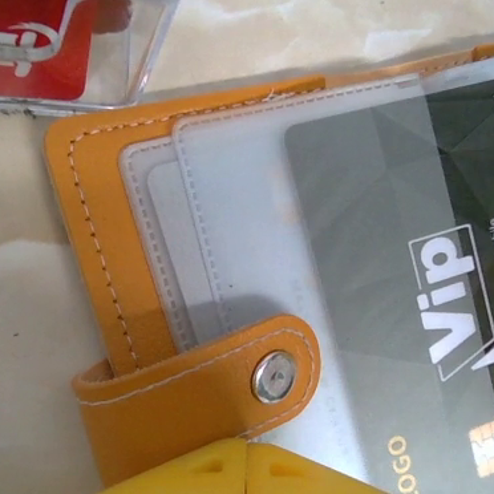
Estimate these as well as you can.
Along where the gripper points, the separation between its tips and the grey VIP credit card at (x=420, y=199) is 3 cm.
For the fingers to point right at the grey VIP credit card, the wrist-cam view says move up.
The side offset from the fingertips to the grey VIP credit card works out to 4 cm right.
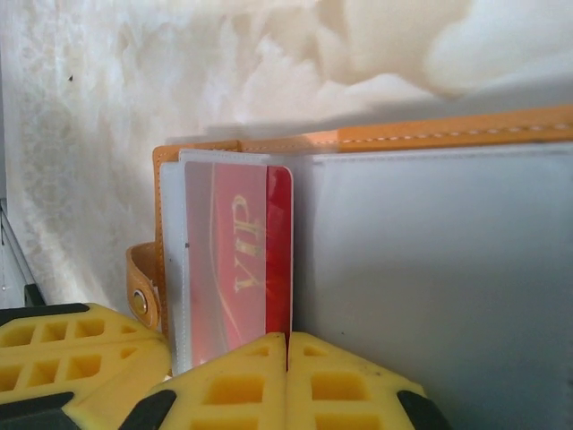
Along where the gripper points, the separation between its tips and the red VIP card is 2 cm.
For the fingers to point right at the red VIP card, the wrist-cam view says move up.
